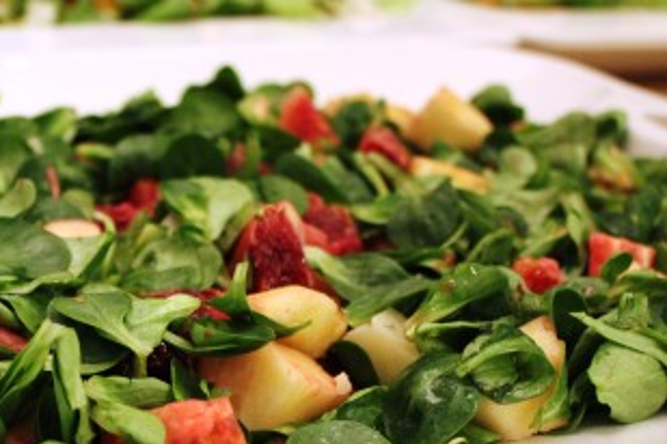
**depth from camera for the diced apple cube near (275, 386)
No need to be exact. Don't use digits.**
Forty-three centimetres

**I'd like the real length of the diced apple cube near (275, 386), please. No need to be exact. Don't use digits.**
Three centimetres

